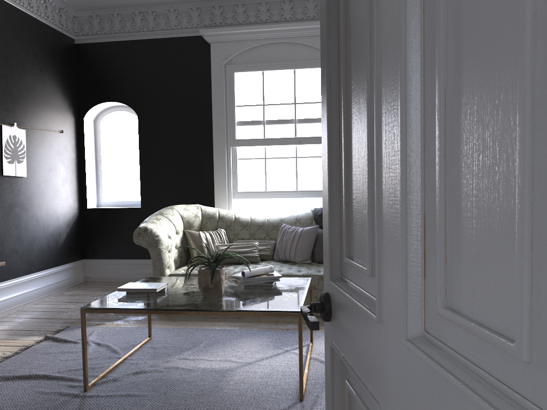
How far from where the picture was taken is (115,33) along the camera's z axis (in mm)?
6735

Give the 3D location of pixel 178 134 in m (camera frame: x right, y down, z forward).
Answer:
(-1.35, -1.14, 6.71)

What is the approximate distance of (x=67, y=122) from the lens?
6.62m

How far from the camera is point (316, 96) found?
20.8 ft

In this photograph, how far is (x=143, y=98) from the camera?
22.1 ft

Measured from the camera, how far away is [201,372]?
134 inches

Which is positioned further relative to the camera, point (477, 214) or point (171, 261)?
point (171, 261)

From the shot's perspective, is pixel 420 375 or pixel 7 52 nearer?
pixel 420 375

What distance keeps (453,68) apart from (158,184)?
644 cm

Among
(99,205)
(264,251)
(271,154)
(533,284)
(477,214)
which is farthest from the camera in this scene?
(99,205)

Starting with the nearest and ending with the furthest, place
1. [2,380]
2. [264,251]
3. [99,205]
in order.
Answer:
[2,380]
[264,251]
[99,205]

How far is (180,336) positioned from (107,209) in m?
3.31

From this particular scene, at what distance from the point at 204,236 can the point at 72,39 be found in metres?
3.64

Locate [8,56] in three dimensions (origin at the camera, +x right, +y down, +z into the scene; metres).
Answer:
(-3.06, -1.83, 5.47)

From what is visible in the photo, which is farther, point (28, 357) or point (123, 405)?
point (28, 357)

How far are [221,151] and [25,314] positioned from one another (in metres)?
3.09

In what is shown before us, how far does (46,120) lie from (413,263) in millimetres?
6400

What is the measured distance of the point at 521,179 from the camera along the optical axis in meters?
0.48

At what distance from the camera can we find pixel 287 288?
140 inches

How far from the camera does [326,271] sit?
4.30 feet

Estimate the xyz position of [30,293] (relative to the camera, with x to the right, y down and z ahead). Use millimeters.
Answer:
(-2950, 963, 5742)

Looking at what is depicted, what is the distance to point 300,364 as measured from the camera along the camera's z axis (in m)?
2.91

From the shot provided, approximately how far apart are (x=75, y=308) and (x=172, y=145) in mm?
2579
